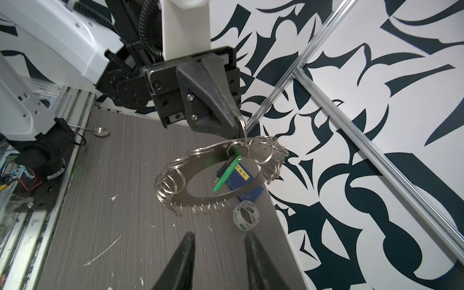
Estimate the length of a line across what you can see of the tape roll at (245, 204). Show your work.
True size ≈ 10.2 cm
Edge pixels: (235, 224), (256, 207)
Apparent size = √((256 − 235)² + (224 − 207)²) = 27 px
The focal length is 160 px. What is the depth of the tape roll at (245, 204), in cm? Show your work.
Distance = focal length × true size ÷ apparent size = 160 × 10.2 ÷ 27 = 60.4 cm
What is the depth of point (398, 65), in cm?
46.4
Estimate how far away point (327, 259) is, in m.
0.559
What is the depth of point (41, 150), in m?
0.323
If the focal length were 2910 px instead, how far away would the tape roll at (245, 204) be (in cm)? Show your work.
Distance = focal length × true size ÷ apparent size = 2910 × 10.2 ÷ 27 = 1099.3 cm
